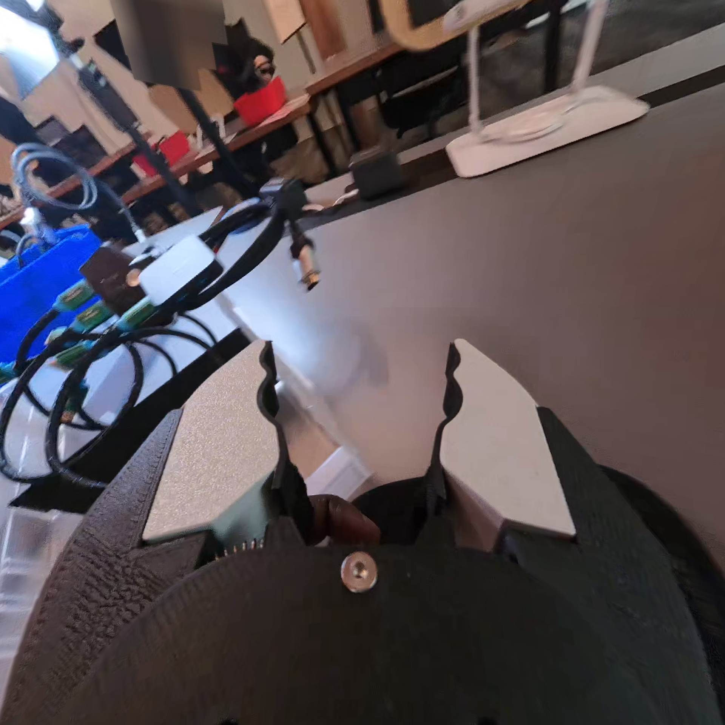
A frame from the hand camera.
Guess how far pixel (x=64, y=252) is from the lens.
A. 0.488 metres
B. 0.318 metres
A.
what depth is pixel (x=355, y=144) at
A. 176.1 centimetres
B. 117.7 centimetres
A.
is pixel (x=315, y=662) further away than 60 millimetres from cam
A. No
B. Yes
A.
